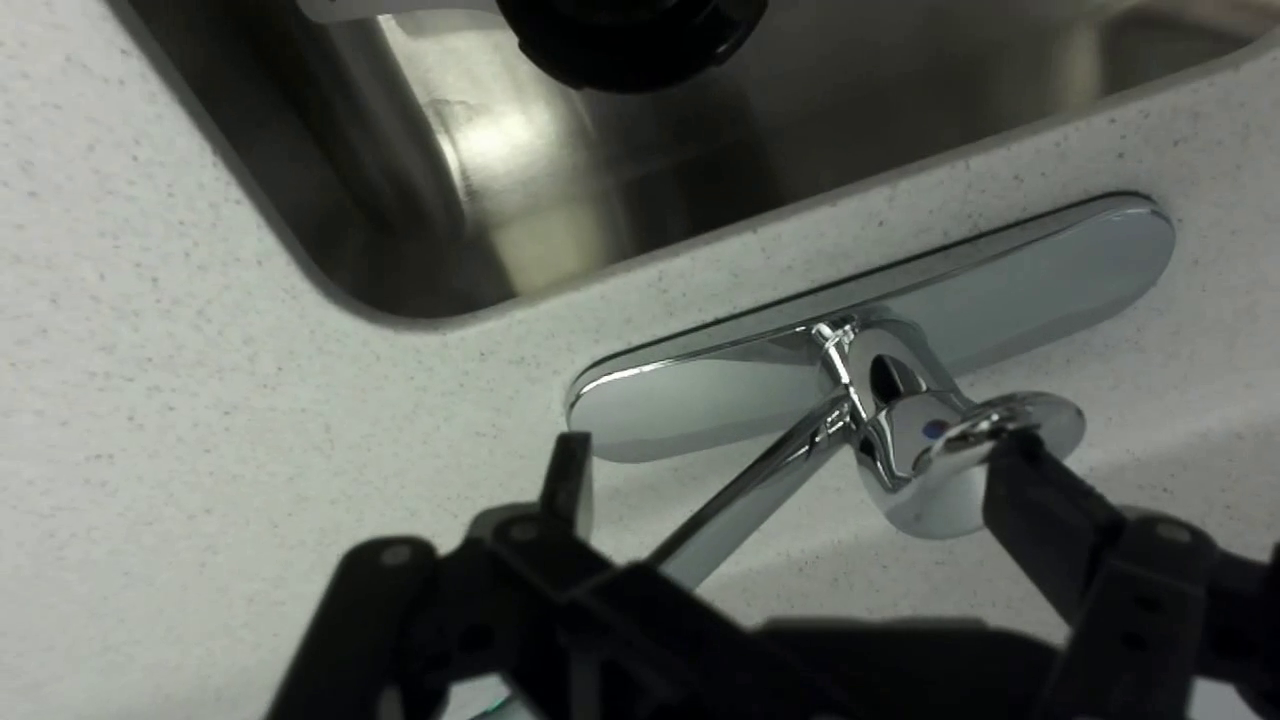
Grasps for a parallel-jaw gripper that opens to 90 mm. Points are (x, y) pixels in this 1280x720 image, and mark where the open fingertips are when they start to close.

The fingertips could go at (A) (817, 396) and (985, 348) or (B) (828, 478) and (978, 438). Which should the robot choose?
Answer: B

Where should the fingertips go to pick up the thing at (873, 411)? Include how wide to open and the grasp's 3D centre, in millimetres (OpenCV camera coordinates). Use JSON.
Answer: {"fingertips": [[803, 511], [1017, 421]], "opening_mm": 76, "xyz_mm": [89, 36, 248]}

